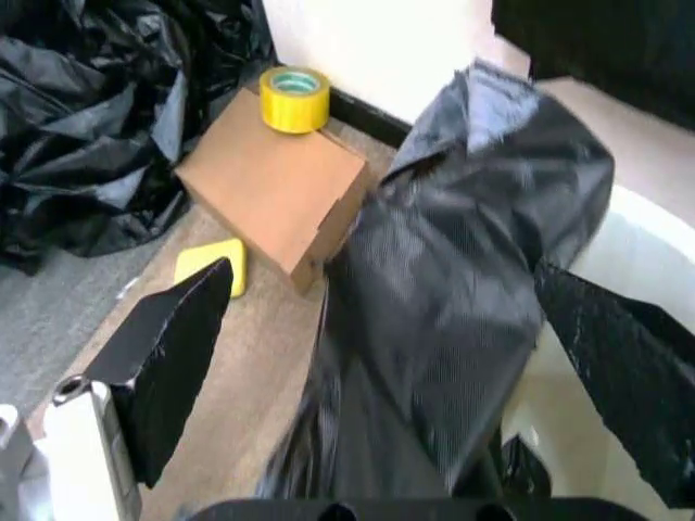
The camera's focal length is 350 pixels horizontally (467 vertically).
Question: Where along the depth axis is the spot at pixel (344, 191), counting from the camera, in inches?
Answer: 20.9 inches

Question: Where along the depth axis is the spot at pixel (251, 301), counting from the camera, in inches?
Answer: 21.3 inches

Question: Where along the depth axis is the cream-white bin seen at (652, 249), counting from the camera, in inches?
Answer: 8.0 inches

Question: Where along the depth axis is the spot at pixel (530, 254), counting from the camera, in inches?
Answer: 7.8 inches

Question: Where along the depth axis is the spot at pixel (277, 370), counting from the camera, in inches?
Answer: 19.3 inches

